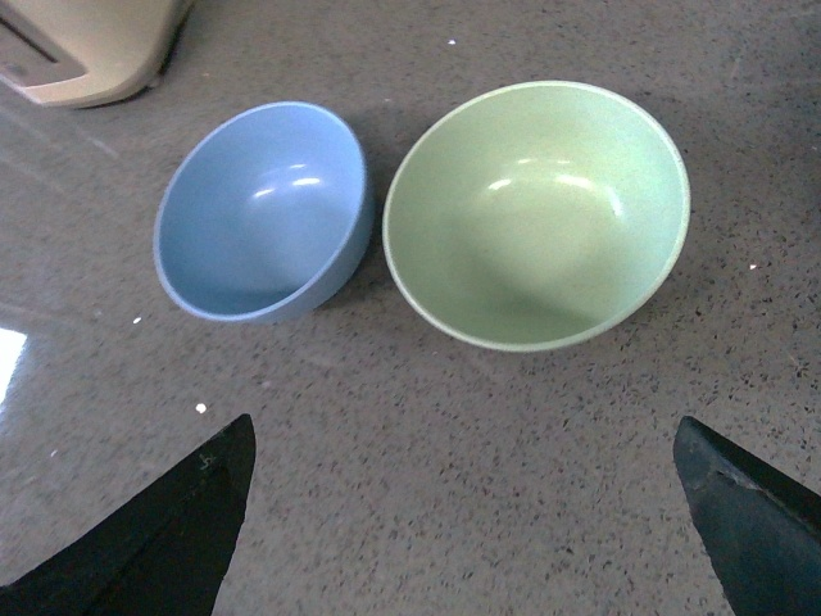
- the green bowl @ column 536, row 208 approach-axis distance ahead of gripper: 8 inches
- hand lateral shift for the green bowl @ column 536, row 208: Right: 2 inches
- TCP to the blue bowl @ column 263, row 227 along tool axis: 9 inches
- the blue bowl @ column 263, row 227 left-right relation to gripper: Left
